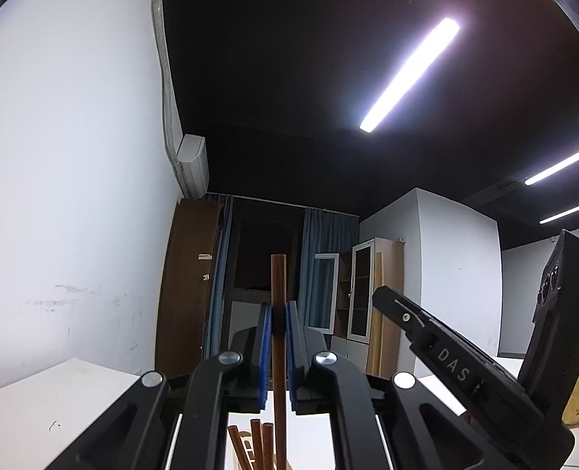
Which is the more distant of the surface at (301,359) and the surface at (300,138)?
The surface at (300,138).
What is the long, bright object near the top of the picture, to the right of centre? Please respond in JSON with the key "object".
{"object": "ceiling light"}
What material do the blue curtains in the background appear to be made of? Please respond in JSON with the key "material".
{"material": "fabric"}
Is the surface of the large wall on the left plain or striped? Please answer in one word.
Plain
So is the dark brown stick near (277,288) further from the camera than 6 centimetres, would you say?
Yes.
